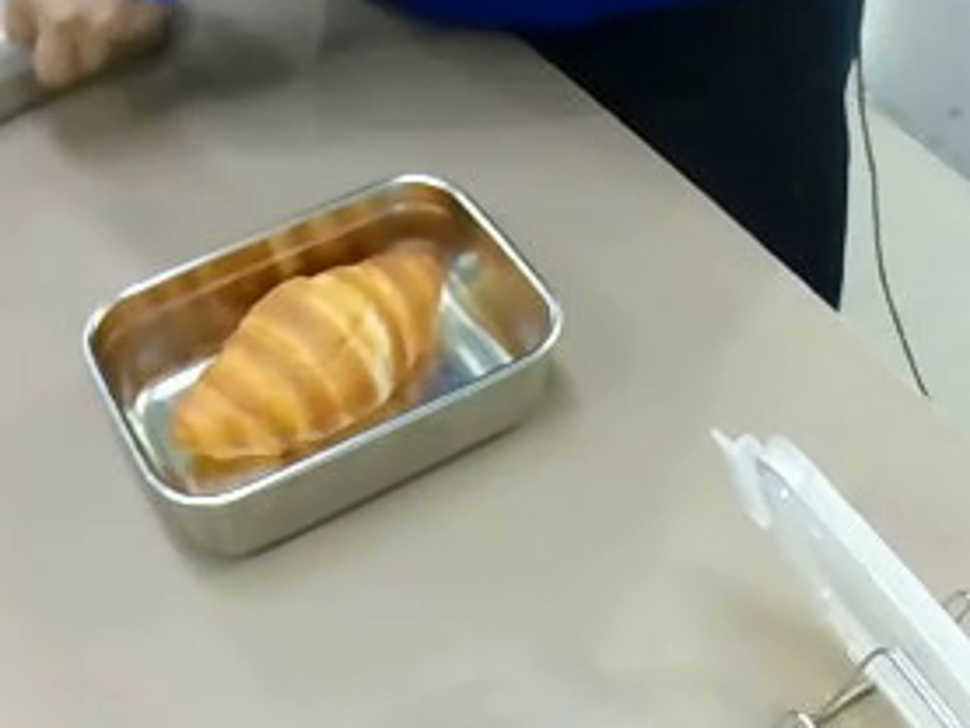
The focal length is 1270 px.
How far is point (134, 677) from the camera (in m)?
0.50
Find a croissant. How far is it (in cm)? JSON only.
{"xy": [334, 344], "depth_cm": 54.3}
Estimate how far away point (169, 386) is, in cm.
57.5
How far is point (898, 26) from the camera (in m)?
2.13
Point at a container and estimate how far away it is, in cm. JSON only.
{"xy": [148, 344], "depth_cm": 56.0}
